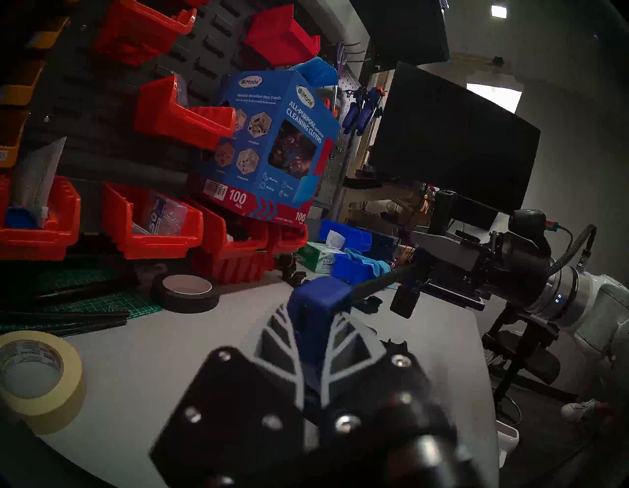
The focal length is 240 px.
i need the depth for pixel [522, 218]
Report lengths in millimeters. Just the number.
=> 249
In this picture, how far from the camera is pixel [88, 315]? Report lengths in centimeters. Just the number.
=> 24.3
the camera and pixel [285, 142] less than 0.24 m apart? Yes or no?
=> no
